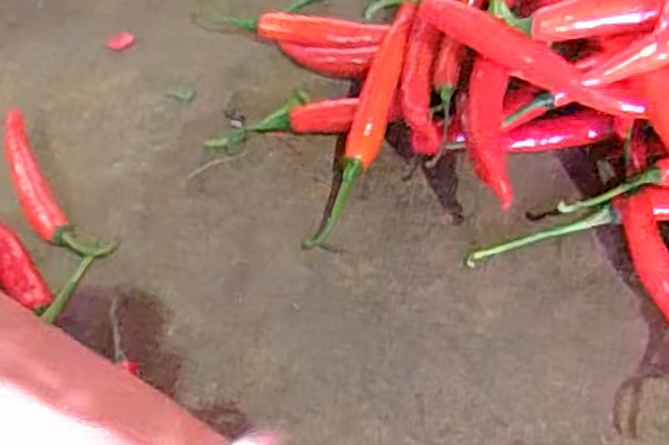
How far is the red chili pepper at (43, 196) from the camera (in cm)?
43.9
